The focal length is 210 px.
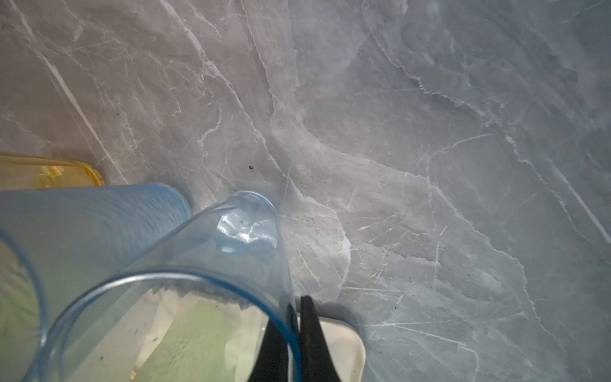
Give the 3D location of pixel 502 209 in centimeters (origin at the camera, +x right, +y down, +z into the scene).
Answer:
(21.9, 2.5, 22.8)

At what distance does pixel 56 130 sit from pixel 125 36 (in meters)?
0.109

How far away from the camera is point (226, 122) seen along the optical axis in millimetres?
211

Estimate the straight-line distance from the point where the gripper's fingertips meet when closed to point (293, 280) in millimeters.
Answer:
141

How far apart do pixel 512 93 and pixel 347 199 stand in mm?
196

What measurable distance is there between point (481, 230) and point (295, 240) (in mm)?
200

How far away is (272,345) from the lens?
67mm

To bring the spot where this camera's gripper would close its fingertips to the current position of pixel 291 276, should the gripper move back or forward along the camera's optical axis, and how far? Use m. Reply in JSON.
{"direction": "forward", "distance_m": 0.133}

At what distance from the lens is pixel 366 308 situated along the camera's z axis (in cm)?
23.4

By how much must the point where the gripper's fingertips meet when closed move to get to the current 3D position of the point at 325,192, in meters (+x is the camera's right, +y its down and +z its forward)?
(0.028, -0.043, 0.126)

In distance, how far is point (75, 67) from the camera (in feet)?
0.665

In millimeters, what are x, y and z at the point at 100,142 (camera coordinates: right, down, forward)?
(-194, -39, 209)

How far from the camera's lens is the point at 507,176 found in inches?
8.87

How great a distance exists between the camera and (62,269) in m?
0.087

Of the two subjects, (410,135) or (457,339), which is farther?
(457,339)

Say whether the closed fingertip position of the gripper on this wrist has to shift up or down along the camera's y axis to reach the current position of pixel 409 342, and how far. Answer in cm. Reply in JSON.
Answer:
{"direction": "down", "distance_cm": 11.4}

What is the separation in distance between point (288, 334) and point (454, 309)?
25.3 centimetres

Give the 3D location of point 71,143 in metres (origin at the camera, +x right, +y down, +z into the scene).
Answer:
(-0.221, -0.037, 0.209)

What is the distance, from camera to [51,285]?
0.081 meters

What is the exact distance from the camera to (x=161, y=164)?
0.699 feet

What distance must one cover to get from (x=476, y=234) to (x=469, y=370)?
0.487 feet

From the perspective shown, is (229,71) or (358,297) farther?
(358,297)

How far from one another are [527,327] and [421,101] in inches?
10.52

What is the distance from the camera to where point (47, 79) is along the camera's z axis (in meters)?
0.203
